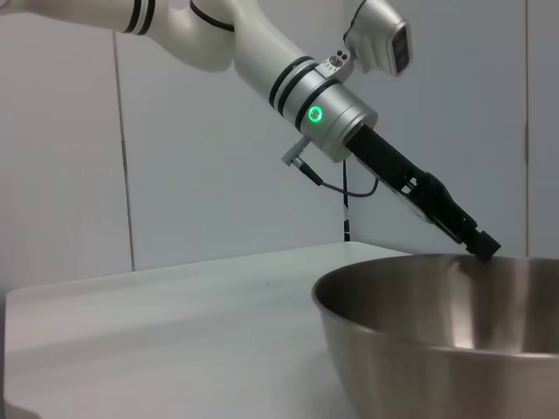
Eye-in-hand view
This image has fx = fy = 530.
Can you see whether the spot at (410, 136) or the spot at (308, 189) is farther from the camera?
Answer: The spot at (308, 189)
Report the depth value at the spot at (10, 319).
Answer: 25.0 inches
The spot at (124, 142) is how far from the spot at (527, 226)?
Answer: 23.7 inches
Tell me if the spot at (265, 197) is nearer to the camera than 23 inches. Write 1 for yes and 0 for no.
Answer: 0
